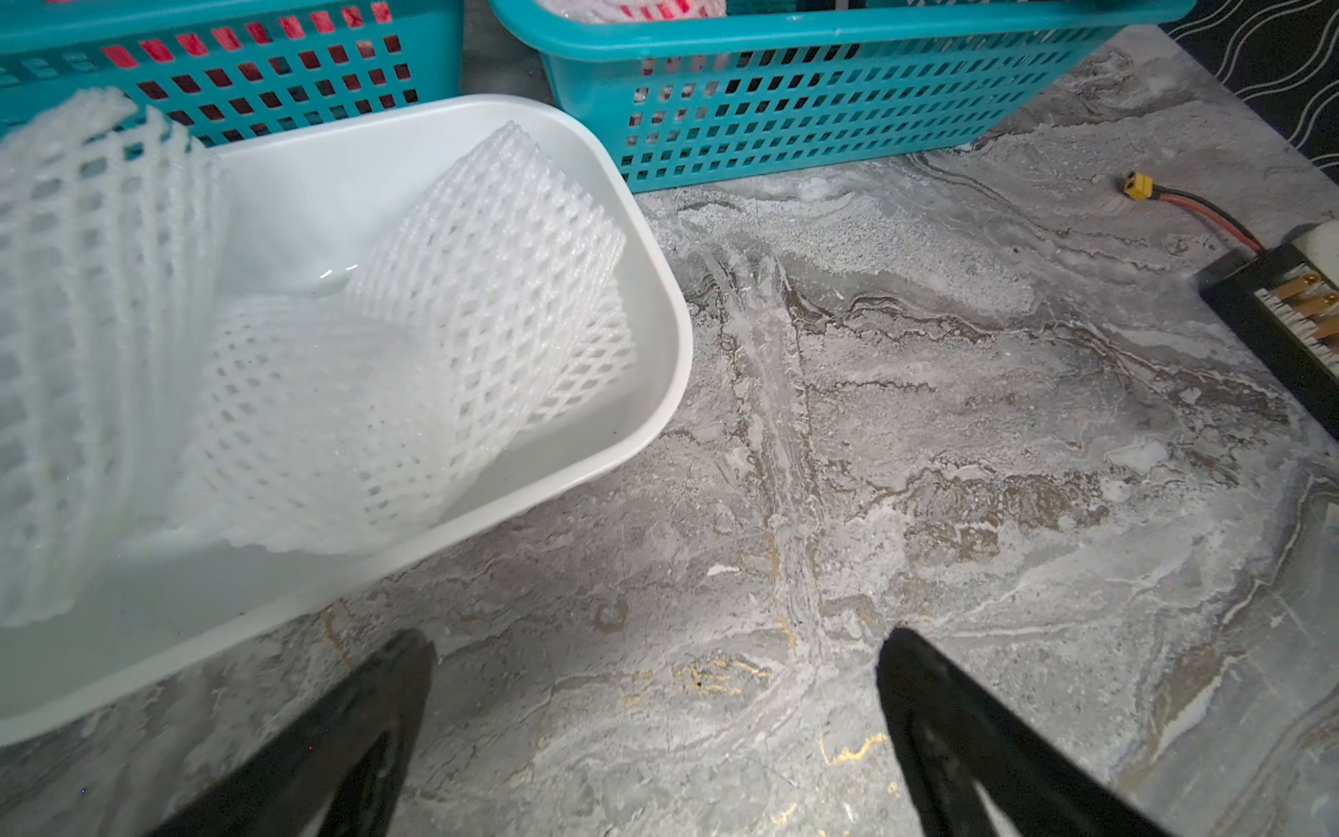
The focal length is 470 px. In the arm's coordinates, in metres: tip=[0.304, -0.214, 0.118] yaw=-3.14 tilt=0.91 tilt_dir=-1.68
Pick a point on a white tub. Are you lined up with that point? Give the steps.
White tub: pixel (678, 347)
Where the gripper would land if lowered vertically: (623, 645)
Offset right in the image ≈ 0.012 m
Offset up in the image ≈ 0.093 m
Image right, in the arm's axes = (cos(yaw), sin(yaw)) = (cos(-3.14), sin(-3.14)) = (-1.000, -0.002)
Image up, in the arm's axes = (-sin(yaw), cos(yaw)) = (0.002, -1.000)
Move = offset right × image right + offset up × image up = 0.012 × (-1.000, -0.002) + 0.093 × (0.002, -1.000) = (-0.012, -0.093) m
Goal = tip + move = (0.304, -0.214) + (-0.012, -0.093) = (0.292, -0.307) m
Length of the move = √((-0.012)² + (-0.093)²) = 0.094 m
Lined up (within 0.02 m)? 0.094 ≥ 0.02, so no
